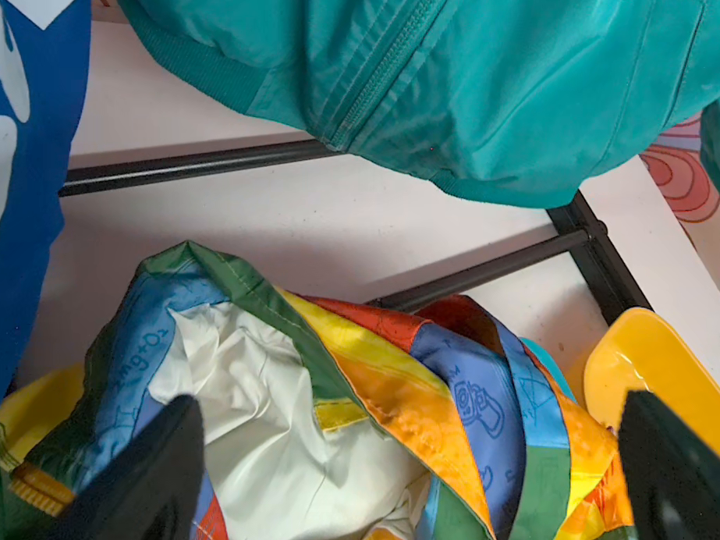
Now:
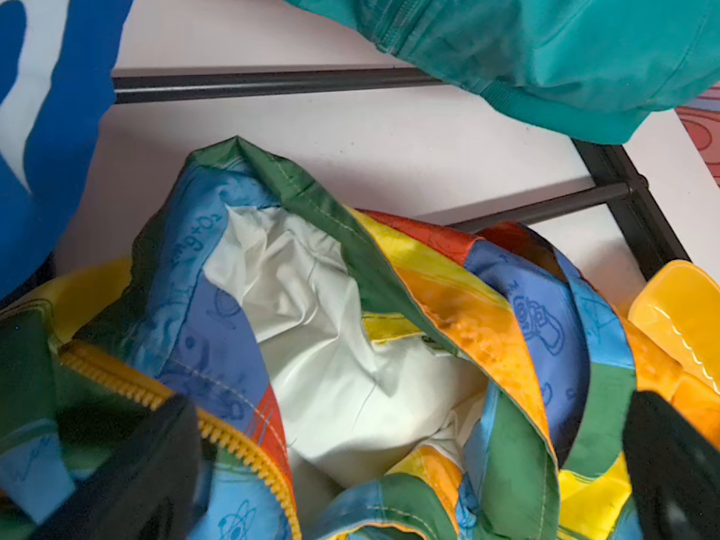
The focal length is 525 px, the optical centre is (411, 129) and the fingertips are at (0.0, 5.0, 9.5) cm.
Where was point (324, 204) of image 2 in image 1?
[272, 302]
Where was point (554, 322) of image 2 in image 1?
[494, 404]
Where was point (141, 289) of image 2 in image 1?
[91, 408]
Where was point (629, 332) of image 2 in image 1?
[565, 408]
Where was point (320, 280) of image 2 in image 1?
[272, 374]
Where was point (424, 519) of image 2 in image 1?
out of view
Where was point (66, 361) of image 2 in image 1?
[16, 488]
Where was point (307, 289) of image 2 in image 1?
[259, 383]
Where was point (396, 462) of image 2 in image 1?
out of view
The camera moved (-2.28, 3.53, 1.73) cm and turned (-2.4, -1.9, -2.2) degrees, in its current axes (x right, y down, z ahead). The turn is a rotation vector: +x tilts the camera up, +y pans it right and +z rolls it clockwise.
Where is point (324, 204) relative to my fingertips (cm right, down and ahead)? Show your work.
Match in image 1: (272, 302)
Lens distortion: small, but non-square pixels can throw off triangulation
Depth by eye ≈ 27.1 cm
Right of the camera ≈ -4.5 cm
Down from the camera ≈ 3.6 cm
Offset = (right, down, depth) - fingertips = (-4.5, 3.6, 27.1) - (0.0, 5.0, 9.5) = (-4.5, -1.4, 17.6) cm
Between the fingers? no
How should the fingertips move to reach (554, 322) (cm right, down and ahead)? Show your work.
Match in image 1: (494, 404)
Lens distortion: small, but non-square pixels can throw off triangulation
Depth by eye ≈ 26.7 cm
Right of the camera ≈ 7.3 cm
Down from the camera ≈ 9.2 cm
Offset = (right, down, depth) - fingertips = (7.3, 9.2, 26.7) - (0.0, 5.0, 9.5) = (7.3, 4.2, 17.2) cm
Between the fingers? no
